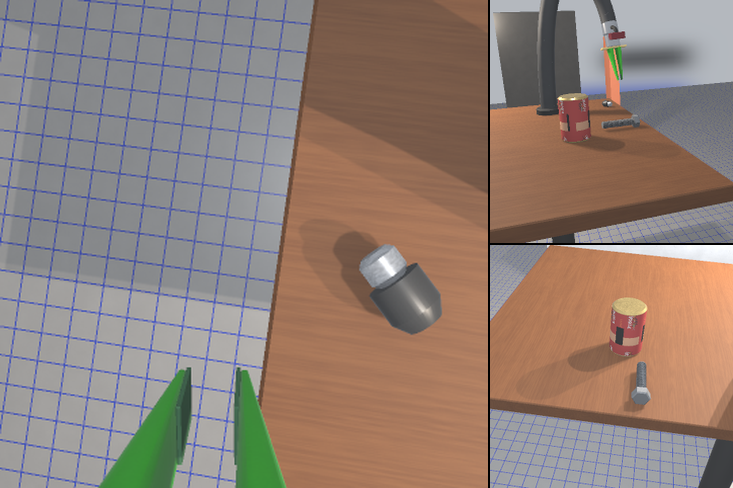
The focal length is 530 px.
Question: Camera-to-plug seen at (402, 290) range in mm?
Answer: Roughly 209 millimetres.

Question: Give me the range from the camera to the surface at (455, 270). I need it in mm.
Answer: That's 231 millimetres.

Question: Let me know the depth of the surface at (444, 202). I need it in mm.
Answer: Maybe 232 millimetres.

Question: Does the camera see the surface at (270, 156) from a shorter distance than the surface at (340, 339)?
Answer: No.

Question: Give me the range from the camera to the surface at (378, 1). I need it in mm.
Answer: I'd estimate 236 millimetres.

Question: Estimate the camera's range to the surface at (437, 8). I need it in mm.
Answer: It's 234 millimetres away.

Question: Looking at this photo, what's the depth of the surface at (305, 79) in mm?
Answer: I'd estimate 238 millimetres.

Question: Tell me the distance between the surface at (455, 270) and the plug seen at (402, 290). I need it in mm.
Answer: It comes to 38 millimetres.

